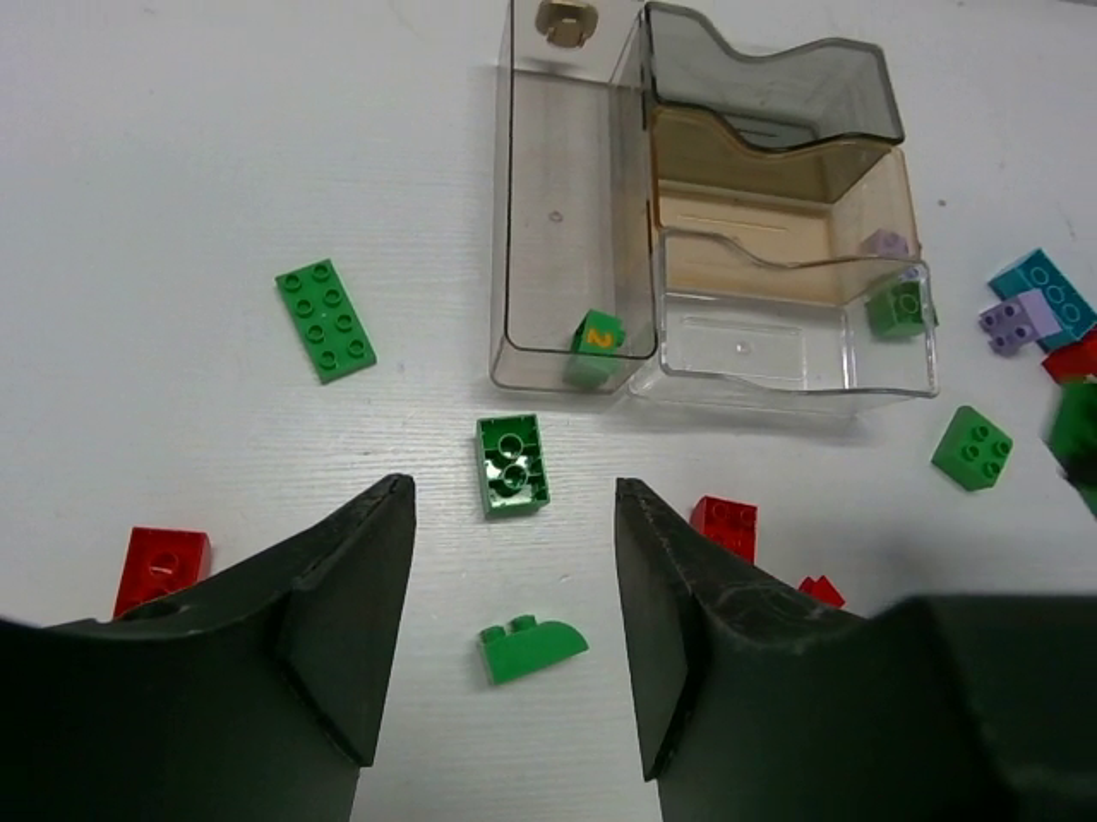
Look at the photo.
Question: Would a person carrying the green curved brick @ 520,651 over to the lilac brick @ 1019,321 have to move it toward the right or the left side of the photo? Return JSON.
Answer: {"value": "right"}

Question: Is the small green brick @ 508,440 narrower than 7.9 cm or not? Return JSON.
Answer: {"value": true}

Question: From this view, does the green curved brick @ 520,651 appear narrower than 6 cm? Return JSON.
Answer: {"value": true}

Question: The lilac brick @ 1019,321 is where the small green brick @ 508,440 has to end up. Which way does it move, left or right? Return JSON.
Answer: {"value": "right"}

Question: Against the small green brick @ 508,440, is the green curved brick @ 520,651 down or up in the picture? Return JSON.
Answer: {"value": "down"}

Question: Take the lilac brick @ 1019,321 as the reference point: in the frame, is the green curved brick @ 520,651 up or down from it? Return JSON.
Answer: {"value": "down"}

